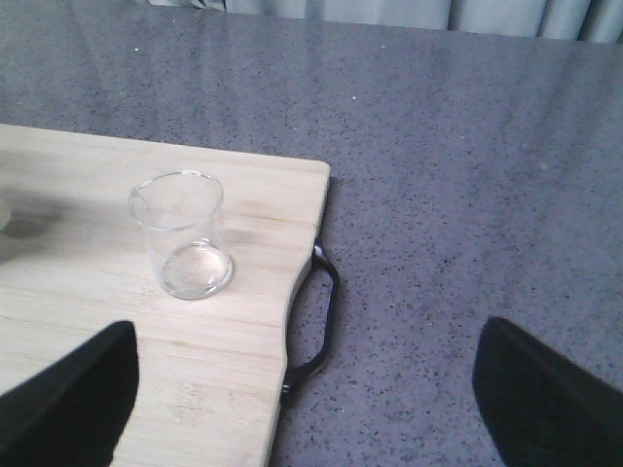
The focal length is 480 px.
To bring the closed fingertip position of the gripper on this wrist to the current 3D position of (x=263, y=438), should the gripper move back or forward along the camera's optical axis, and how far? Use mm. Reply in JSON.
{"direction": "forward", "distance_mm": 107}

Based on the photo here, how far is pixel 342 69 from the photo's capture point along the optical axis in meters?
0.536

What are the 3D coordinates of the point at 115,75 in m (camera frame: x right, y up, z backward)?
(-0.213, 0.158, -0.513)

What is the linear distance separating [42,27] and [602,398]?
700mm

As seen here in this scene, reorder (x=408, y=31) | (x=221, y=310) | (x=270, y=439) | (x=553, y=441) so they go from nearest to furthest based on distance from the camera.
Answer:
(x=553, y=441)
(x=270, y=439)
(x=221, y=310)
(x=408, y=31)

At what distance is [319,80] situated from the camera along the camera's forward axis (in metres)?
0.516

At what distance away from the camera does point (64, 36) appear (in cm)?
57.9

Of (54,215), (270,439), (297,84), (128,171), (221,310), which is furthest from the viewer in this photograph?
(297,84)

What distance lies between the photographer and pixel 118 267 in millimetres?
300

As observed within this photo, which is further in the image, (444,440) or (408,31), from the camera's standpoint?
(408,31)

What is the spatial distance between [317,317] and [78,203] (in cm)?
19.1

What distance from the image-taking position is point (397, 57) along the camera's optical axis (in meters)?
0.559

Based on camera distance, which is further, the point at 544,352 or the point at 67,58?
the point at 67,58

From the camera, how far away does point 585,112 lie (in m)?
0.476

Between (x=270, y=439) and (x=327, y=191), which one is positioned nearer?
(x=270, y=439)

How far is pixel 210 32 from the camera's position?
0.599m

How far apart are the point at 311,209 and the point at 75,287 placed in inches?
6.20

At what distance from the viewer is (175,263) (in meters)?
0.275

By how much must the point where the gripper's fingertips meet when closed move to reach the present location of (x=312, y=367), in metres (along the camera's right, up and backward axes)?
(-0.002, -0.046, -0.141)

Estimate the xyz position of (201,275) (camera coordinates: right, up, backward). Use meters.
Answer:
(-0.069, -0.032, -0.287)

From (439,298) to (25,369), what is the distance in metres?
0.238

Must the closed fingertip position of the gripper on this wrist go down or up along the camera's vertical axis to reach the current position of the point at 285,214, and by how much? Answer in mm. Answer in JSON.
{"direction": "up", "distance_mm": 38}

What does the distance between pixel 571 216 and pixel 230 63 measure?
0.382 m

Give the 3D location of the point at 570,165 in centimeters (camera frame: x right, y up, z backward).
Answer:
(21.9, 4.9, -41.1)

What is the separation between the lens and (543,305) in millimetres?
303

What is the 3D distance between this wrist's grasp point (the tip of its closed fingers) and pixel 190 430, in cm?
14.0
